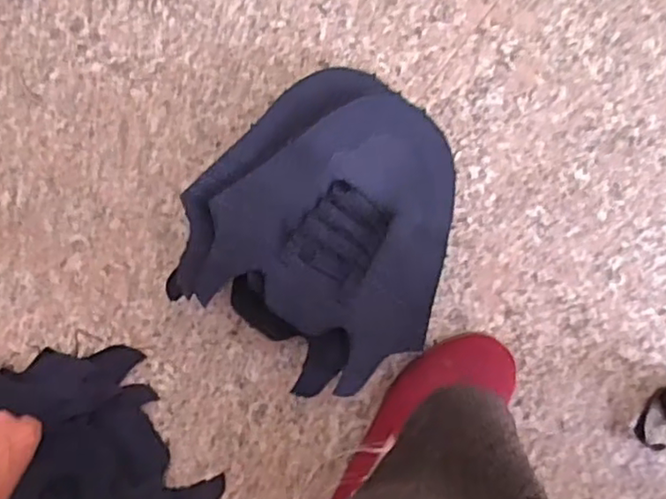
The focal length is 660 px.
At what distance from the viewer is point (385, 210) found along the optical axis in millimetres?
569

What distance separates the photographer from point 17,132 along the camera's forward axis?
0.600 meters

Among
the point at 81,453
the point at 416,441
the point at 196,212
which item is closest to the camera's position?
the point at 416,441

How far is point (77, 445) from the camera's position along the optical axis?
1.908ft

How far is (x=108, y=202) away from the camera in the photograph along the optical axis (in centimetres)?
60.5

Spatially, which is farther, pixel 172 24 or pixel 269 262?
pixel 172 24

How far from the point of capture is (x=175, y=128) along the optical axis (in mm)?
612

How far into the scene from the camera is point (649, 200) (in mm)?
637

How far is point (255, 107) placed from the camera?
61.7 cm

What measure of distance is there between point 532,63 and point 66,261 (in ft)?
1.566

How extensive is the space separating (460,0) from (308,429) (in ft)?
1.418

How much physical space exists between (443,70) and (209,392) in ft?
1.229

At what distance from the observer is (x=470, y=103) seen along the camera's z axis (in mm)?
628

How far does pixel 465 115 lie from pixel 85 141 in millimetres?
360

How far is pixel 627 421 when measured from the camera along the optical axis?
62.5 cm

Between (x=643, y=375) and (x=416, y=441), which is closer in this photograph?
(x=416, y=441)

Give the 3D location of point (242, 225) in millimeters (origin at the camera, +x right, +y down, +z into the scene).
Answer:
(-75, -20, 537)

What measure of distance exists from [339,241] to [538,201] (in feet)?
0.672

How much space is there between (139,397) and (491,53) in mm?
463

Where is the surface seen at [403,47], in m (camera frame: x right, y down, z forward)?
(0.067, -0.193, 0.627)

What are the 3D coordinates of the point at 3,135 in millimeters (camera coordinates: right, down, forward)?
(-307, -106, 599)

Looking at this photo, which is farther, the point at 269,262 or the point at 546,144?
the point at 546,144

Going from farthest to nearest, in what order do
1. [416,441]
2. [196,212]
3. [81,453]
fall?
1. [81,453]
2. [196,212]
3. [416,441]
